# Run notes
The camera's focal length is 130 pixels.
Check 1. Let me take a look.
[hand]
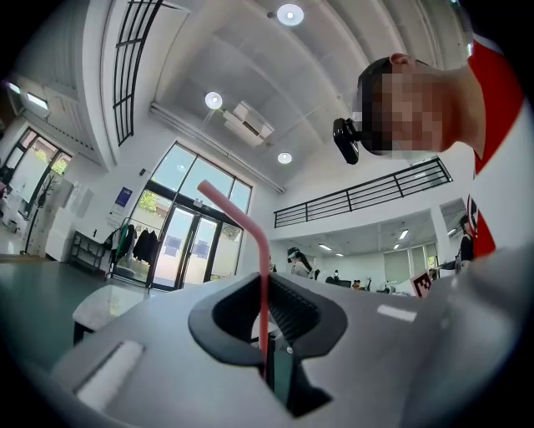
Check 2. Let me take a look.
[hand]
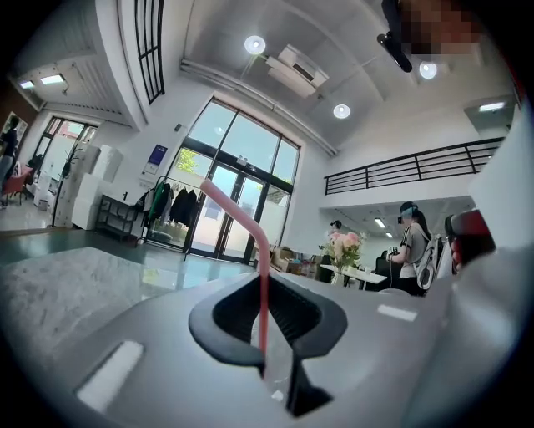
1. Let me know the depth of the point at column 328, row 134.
about 478 centimetres
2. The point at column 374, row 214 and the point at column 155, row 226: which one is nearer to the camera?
the point at column 155, row 226
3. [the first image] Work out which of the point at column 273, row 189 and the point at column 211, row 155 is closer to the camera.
the point at column 211, row 155
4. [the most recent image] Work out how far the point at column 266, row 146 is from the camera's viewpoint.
about 394 centimetres
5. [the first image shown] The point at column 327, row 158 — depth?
about 476 centimetres
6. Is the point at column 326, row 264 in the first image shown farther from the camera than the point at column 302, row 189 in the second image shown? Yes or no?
yes
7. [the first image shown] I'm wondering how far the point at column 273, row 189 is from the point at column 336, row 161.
about 313 centimetres
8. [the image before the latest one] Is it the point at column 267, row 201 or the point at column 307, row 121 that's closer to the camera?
the point at column 307, row 121
